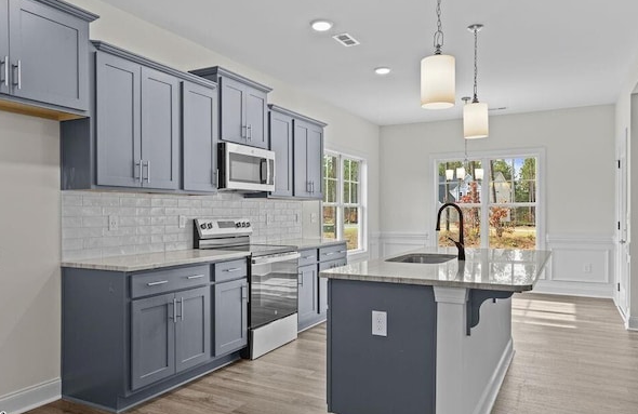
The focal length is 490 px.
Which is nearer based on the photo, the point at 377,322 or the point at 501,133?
the point at 377,322

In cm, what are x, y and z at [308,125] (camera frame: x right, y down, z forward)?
(-12, -91, 550)

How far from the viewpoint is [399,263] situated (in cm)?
302

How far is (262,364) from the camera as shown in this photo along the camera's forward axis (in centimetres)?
382

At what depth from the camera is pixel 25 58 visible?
2595 millimetres

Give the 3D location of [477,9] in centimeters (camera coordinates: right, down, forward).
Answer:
(115, -144, 358)

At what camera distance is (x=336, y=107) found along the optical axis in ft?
22.1

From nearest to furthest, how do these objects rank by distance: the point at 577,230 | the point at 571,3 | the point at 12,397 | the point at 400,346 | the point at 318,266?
the point at 400,346 → the point at 12,397 → the point at 571,3 → the point at 318,266 → the point at 577,230

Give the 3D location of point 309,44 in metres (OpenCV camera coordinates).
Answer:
(-0.08, -1.42, 4.32)

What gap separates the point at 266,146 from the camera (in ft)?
15.4

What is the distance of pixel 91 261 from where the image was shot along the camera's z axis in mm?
3159

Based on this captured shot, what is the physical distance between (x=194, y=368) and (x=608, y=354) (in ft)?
11.1

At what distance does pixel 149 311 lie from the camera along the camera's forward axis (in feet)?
10.0

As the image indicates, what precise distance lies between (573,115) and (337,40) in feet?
14.3

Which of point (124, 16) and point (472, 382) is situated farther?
point (124, 16)

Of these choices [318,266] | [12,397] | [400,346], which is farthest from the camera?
[318,266]

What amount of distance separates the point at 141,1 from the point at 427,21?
2.11 metres

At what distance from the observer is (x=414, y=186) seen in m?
8.02

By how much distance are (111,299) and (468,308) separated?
205cm

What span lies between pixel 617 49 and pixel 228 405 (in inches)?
175

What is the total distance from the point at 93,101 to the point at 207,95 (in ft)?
3.52

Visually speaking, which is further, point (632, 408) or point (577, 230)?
point (577, 230)

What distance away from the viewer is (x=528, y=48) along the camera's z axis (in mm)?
4426
